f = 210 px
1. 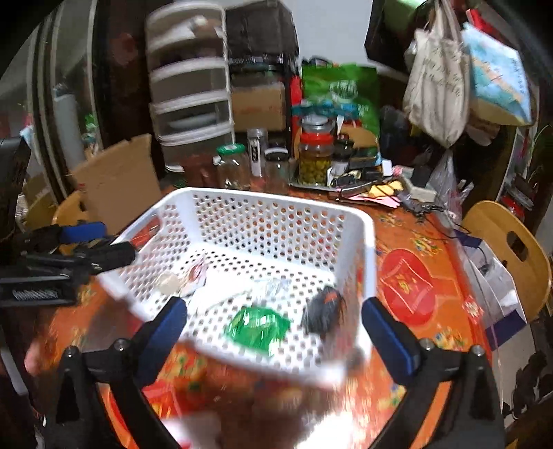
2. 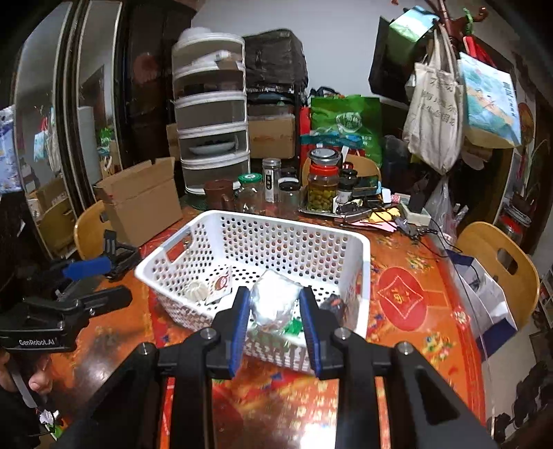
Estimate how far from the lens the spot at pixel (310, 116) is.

Close to 103.3 cm.

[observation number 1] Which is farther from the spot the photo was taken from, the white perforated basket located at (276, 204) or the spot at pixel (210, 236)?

My answer is the spot at pixel (210, 236).

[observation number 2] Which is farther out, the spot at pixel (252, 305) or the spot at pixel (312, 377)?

The spot at pixel (312, 377) is the more distant one.

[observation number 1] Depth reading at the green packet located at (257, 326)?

The green packet located at (257, 326) sits about 25.2 cm away.

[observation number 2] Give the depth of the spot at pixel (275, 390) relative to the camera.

Maybe 23.8 cm.

